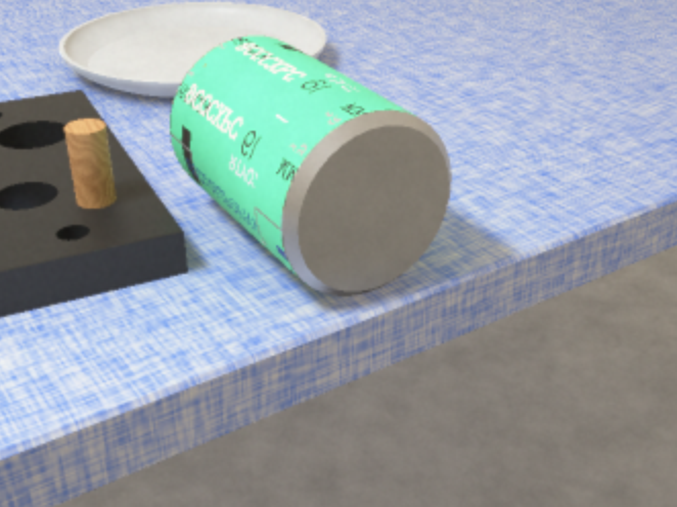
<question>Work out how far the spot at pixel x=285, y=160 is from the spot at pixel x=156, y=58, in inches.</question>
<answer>11.7</answer>
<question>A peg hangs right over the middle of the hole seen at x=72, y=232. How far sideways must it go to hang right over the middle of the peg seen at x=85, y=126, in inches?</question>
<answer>1.1</answer>
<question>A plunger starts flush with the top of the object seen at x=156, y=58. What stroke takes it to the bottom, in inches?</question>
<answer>0.5</answer>
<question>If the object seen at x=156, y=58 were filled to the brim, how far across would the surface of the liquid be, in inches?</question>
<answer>6.2</answer>
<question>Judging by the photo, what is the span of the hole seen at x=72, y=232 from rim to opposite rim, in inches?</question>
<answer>0.5</answer>
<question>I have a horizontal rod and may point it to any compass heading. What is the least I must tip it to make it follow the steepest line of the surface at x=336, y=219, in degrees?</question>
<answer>90</answer>
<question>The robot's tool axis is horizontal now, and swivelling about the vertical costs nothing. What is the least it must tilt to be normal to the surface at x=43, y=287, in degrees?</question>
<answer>0</answer>
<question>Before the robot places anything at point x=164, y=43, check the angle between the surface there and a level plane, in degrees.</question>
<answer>0</answer>
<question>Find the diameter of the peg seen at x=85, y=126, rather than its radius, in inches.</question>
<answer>0.6</answer>
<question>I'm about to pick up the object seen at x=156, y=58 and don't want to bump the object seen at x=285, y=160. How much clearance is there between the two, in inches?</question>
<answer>3.8</answer>
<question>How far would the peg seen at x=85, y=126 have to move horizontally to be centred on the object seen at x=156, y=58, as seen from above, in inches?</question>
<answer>9.0</answer>
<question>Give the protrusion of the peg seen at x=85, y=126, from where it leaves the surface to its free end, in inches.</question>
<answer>1.3</answer>
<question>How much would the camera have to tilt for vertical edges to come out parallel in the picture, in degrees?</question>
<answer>30</answer>
